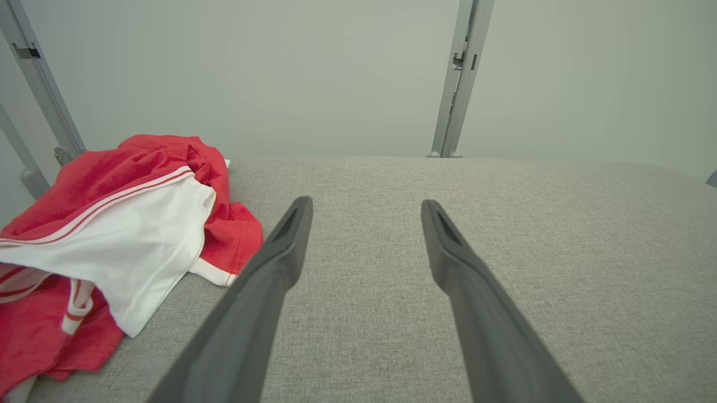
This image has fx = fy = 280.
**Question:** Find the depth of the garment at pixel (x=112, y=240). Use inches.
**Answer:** ~7.4 inches

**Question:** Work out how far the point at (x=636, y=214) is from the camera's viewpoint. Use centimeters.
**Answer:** ~32.5 centimeters

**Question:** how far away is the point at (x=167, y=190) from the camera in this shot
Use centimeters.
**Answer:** ~24.1 centimeters

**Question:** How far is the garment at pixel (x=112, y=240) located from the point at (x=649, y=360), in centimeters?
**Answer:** ~39.2 centimeters

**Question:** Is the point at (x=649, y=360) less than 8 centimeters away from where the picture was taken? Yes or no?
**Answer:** no

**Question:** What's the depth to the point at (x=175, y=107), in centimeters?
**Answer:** ~64.9 centimeters

